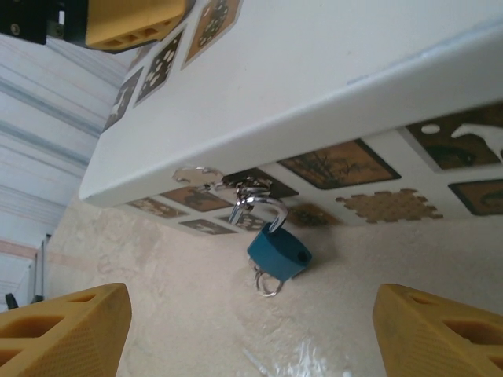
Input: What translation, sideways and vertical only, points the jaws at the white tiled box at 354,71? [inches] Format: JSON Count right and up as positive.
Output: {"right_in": 0.7, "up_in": 2.6}
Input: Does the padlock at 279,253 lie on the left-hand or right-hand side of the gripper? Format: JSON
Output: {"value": "right"}
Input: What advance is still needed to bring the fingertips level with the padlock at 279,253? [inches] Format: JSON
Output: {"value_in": 1.4}
